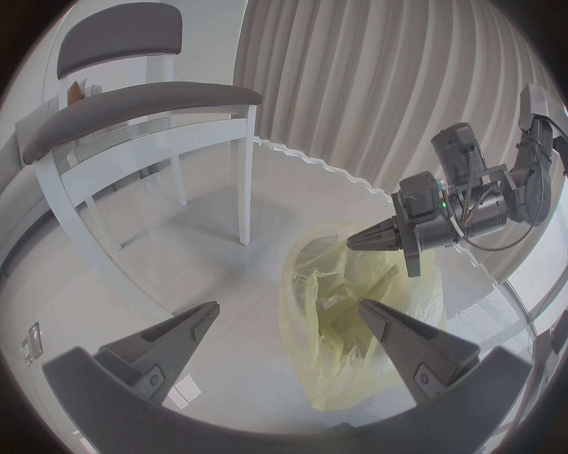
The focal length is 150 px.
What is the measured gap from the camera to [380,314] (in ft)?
0.224

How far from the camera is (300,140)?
4.407ft

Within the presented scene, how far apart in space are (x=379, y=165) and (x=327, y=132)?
51.5 centimetres

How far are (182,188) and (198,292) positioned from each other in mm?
445

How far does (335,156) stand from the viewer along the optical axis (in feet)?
3.887

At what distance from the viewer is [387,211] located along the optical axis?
0.921 meters

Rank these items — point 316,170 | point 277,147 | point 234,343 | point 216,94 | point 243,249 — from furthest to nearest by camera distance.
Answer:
point 277,147 → point 316,170 → point 243,249 → point 234,343 → point 216,94

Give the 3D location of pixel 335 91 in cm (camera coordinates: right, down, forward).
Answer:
(41.2, -107.9, 91.8)

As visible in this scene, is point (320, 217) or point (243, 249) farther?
point (320, 217)

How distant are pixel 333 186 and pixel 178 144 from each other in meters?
0.994

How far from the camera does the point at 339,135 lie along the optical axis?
106.4 centimetres

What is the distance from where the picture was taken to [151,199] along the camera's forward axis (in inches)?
24.09

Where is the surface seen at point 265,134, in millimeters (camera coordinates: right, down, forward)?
(-200, -1017, 1507)

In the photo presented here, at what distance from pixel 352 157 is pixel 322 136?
0.319 meters

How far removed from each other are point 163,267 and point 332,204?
829 millimetres

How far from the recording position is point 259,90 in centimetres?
124.3

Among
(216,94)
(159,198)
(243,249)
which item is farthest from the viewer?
(159,198)

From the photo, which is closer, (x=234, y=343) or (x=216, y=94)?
(x=216, y=94)

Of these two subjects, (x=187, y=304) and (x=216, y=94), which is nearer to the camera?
(x=216, y=94)

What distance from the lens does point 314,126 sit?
3.770ft

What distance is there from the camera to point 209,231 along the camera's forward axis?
1.800 feet

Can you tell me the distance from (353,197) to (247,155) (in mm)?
832

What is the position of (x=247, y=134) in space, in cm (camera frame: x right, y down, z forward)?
(-7.8, -20.1, 29.5)
